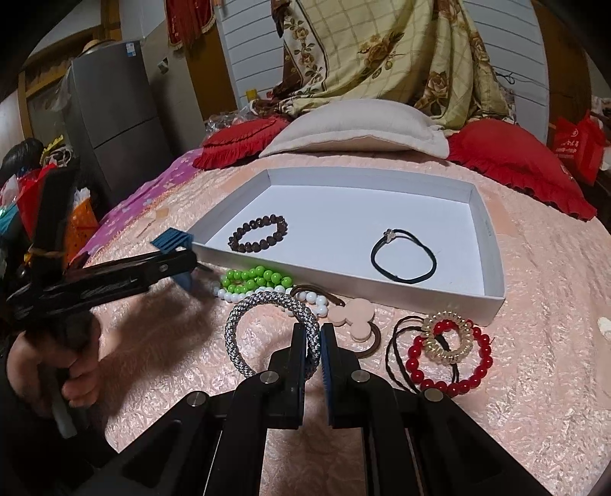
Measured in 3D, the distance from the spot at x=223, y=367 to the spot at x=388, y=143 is 446 millimetres.
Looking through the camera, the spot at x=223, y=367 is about 162 millimetres away.
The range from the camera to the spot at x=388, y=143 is 385 millimetres.
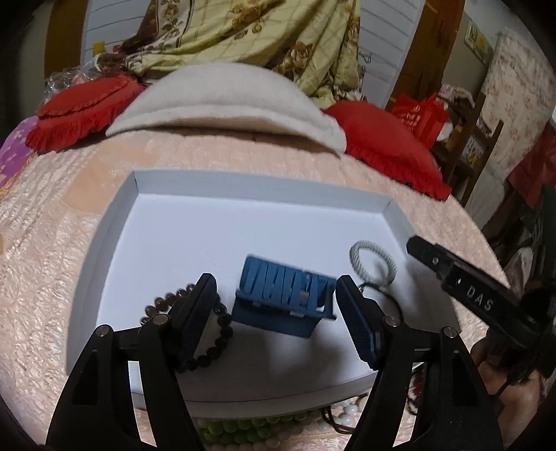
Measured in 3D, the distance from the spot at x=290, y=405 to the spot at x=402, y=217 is 258 millimetres.
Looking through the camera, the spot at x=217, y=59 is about 575 millimetres away.
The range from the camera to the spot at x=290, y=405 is 96 millimetres.
